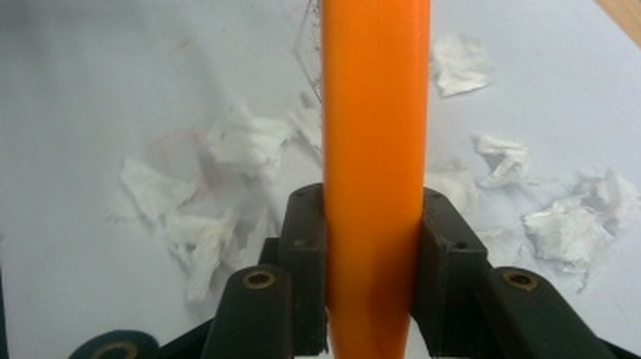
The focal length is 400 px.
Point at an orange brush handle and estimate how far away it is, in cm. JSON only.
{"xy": [374, 9], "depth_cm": 7.7}
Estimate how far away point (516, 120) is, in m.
0.290
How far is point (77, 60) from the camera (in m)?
0.253
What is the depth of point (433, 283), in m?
0.080
